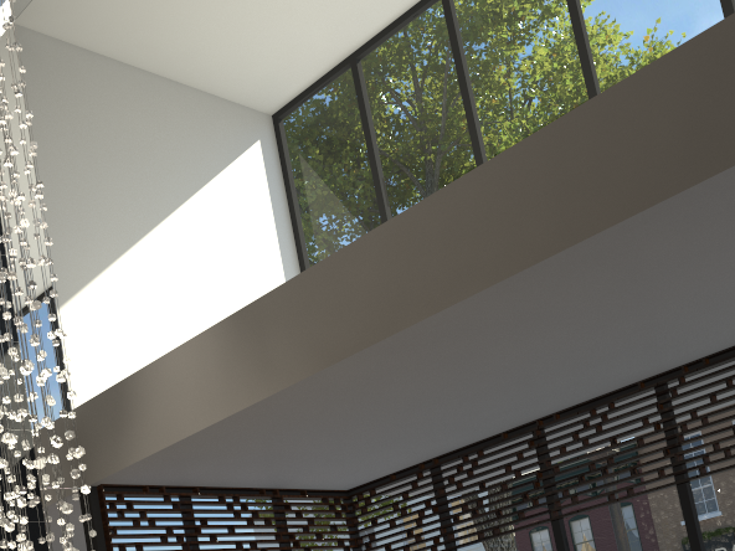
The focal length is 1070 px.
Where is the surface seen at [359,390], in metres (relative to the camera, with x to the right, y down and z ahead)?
(-0.04, 0.58, 5.56)

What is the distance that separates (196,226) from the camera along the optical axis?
803cm

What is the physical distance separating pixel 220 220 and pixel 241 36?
124cm

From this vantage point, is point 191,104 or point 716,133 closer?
point 716,133

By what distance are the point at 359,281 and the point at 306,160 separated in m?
3.94

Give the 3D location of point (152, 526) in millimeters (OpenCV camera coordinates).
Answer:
(-1337, 1519, 6468)

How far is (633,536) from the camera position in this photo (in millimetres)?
6405

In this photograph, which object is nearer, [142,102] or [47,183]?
[47,183]

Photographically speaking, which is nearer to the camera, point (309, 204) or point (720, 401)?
point (720, 401)

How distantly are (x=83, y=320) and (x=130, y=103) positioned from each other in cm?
184

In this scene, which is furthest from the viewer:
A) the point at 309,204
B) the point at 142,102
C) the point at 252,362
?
the point at 309,204

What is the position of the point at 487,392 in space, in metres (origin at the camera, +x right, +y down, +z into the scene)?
(0.67, 0.65, 6.09)

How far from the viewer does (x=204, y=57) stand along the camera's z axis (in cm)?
831

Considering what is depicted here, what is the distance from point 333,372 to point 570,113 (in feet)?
5.21

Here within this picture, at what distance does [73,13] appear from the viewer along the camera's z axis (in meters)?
7.57

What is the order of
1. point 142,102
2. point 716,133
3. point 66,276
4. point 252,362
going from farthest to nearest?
point 142,102, point 66,276, point 252,362, point 716,133

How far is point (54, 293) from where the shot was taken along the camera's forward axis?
510 centimetres

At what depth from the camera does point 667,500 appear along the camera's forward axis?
6.31 m

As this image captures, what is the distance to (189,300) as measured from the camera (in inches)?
302

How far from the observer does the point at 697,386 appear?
6.34 meters

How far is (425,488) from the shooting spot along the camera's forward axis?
24.7 feet

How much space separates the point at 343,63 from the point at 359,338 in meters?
4.13

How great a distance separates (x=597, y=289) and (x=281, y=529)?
337 centimetres
